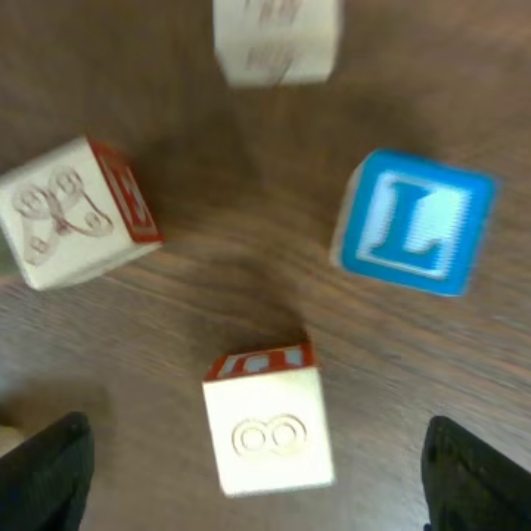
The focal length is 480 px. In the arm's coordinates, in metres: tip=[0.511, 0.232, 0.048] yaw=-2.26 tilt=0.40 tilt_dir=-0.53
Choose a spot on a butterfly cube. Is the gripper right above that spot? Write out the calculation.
Butterfly cube: at (264, 403)
Where the gripper would land: (262, 398)
Offset right in the image ≈ 0.001 m
Offset up in the image ≈ -0.002 m
Image right, in the arm's axes = (cos(yaw), sin(yaw)) = (cos(-2.26), sin(-2.26)) = (-0.636, -0.772)
Image up, in the arm's axes = (-sin(yaw), cos(yaw)) = (0.772, -0.636)
Move = offset right × image right + offset up × image up = 0.001 × (-0.636, -0.772) + (-0.002) × (0.772, -0.636) = (-0.002, 0.001) m
New position = tip + move = (0.511, 0.232) + (-0.002, 0.001) = (0.509, 0.233) m
Distance to move = √((-0.002)² + 0.001²) = 0.002 m
Lined up (within 0.02 m)? 0.002 < 0.02, so yes
